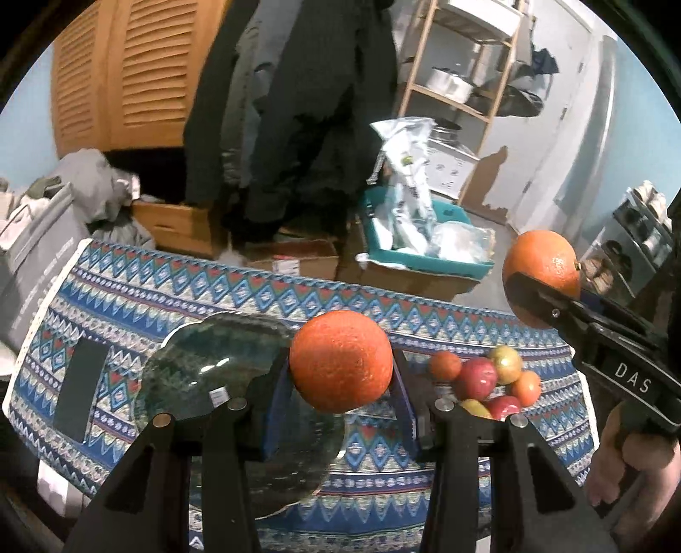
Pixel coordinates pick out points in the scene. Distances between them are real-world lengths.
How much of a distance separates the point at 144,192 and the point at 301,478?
0.989 metres

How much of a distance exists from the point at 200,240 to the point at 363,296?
0.653 m

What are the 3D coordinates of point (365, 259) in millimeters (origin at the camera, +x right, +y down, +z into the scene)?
(61, -62, 582)

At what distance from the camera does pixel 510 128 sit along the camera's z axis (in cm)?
118.3

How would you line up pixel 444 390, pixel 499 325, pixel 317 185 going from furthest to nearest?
pixel 317 185
pixel 499 325
pixel 444 390

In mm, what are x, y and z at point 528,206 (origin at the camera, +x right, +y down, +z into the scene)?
(1424, -606, 1511)

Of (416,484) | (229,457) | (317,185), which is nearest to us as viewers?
(229,457)

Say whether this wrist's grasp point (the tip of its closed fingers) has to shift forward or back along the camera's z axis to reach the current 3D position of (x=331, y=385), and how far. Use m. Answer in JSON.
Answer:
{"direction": "back", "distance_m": 0.040}

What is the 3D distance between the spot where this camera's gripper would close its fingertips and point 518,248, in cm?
12.5

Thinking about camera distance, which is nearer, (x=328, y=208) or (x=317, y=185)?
(x=317, y=185)

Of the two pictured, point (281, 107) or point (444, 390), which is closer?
point (444, 390)

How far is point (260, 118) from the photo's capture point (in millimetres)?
434

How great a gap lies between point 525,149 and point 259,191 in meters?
1.797

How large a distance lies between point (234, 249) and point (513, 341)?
0.914 metres

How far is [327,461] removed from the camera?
0.212 m

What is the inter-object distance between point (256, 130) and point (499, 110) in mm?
811

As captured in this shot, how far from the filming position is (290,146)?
471mm

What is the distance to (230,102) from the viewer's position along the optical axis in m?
0.412

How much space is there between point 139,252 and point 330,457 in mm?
440

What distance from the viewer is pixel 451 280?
640mm

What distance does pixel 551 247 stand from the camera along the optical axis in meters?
0.116

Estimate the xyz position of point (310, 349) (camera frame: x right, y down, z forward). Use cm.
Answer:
(-1.0, 2.4, 9.6)

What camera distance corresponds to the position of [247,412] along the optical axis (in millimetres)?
71

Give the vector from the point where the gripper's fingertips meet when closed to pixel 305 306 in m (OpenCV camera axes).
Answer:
(-0.049, -0.005, 0.258)

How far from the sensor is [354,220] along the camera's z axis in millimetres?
687

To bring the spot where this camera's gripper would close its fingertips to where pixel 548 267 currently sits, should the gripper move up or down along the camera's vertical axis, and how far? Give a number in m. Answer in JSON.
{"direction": "up", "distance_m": 0.046}

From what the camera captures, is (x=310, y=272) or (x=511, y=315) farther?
(x=310, y=272)
